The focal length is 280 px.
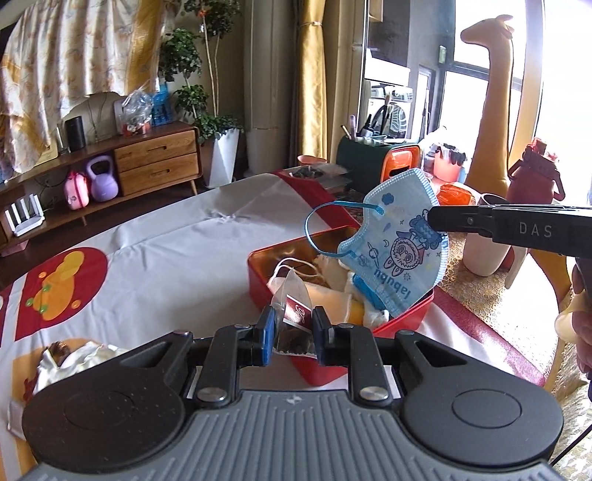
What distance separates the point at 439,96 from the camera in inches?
94.02

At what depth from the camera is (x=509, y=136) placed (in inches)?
31.50

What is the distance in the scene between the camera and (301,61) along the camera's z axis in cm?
141.5

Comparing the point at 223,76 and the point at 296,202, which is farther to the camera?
the point at 223,76

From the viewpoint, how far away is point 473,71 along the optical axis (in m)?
1.960

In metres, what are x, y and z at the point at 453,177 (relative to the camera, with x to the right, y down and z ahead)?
(1.583, -0.685, 2.350)

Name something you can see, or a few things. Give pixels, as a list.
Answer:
- clear tea bag [292, 315]

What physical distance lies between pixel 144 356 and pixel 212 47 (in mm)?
1925

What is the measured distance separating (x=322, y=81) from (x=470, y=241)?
1500 mm

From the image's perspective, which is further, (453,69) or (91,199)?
(453,69)

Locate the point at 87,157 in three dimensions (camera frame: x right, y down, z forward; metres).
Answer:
(-1.172, -0.509, 1.197)

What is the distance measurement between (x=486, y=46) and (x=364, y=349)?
1259 millimetres

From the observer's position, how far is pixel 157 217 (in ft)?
1.865

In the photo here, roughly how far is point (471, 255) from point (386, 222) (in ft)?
1.107

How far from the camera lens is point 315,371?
26.1 centimetres

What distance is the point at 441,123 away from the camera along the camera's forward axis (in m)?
2.562

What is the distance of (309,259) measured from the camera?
43.5 centimetres

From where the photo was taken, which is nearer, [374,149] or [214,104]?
[374,149]
